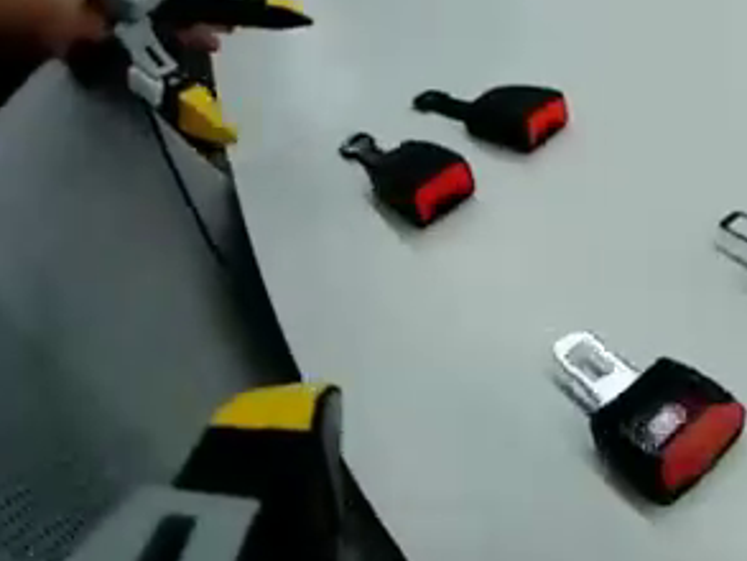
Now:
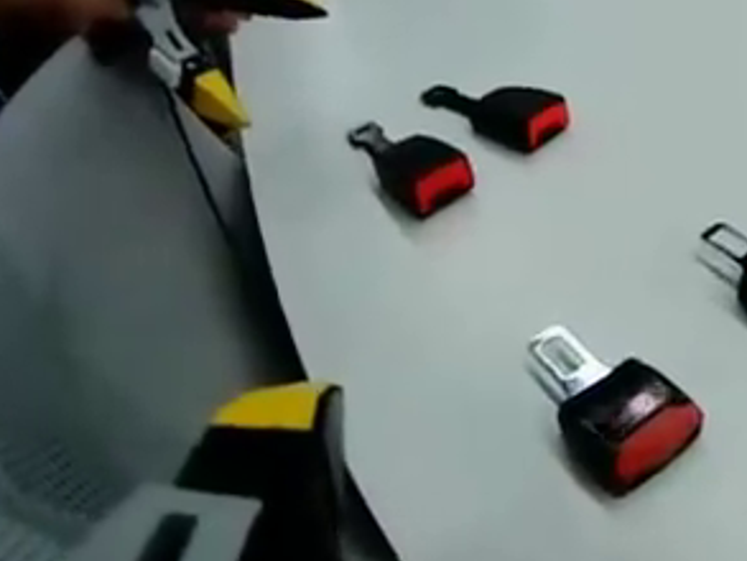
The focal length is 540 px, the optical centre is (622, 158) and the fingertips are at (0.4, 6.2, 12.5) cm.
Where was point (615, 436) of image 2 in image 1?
[657, 442]
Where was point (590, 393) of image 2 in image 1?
[623, 400]
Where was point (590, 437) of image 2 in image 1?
[629, 445]
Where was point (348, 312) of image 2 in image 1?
[352, 328]
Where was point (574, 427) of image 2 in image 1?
[612, 436]
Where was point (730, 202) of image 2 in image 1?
[744, 191]
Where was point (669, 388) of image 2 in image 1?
[708, 386]
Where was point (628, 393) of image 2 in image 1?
[666, 396]
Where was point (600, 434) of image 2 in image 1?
[641, 442]
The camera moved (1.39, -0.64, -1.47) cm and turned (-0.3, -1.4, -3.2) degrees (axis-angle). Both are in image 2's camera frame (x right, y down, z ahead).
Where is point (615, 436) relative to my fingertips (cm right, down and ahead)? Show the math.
Same point in image 1: (657, 442)
Lens distortion: large, but it mostly cancels out here
With the camera's turn undone = (657, 442) rotated by (0.3, 1.4, 3.2) degrees = (654, 441)
Parallax in x = 654 - 615 = 39 px
Pixels from centre = 654 - 622 = 32 px
Depth = (focal length * move right - pixels from centre * move ahead) / parallax = (540 * 1.39 - 32 * (-1.47)) / 39 = (750.6 - (-47.04)) / 39 = 797.64 / 39 = 20.5 cm
Right of the camera ≈ -0.3 cm
Down from the camera ≈ 11.7 cm
Offset = (right, down, depth) - fingertips = (-0.3, 11.7, 20.5) - (0.4, 6.2, 12.5) = (-0.7, 5.5, 8.0) cm
Between the fingers? no
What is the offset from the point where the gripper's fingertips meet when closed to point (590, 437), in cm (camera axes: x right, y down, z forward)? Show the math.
Same point in image 1: (629, 445)
Lens distortion: too large to triangulate
Estimated depth ≈ 19.9 cm
Right of the camera ≈ -1.3 cm
Down from the camera ≈ 11.4 cm
Offset = (right, down, depth) - fingertips = (-1.3, 11.4, 19.9) - (0.4, 6.2, 12.5) = (-1.7, 5.2, 7.4) cm
Between the fingers? no
